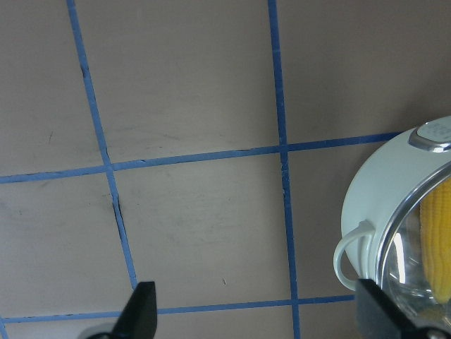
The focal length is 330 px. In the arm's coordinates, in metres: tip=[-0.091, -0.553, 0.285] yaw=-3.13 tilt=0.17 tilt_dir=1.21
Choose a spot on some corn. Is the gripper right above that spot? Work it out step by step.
Corn: at (435, 205)
Going straight down, the gripper lands at: (250, 157)
Gap right in the image ≈ 0.200 m
Gap up in the image ≈ -0.032 m
Image right, in the arm's axes = (cos(yaw), sin(yaw)) = (cos(-3.13), sin(-3.13)) = (-1.000, -0.012)
Image up, in the arm's axes = (-sin(yaw), cos(yaw)) = (0.012, -1.000)
Move = gap right * image right + gap up * image up = 0.200 * (-1.000, -0.012) + (-0.032) * (0.012, -1.000) = (-0.200, 0.030) m
New position = tip + move = (-0.091, -0.553) + (-0.200, 0.030) = (-0.291, -0.523) m
Distance to move = sqrt((-0.200)^2 + 0.030^2) = 0.202 m
Lined up (within 0.02 m)? 0.202 >= 0.02, so no
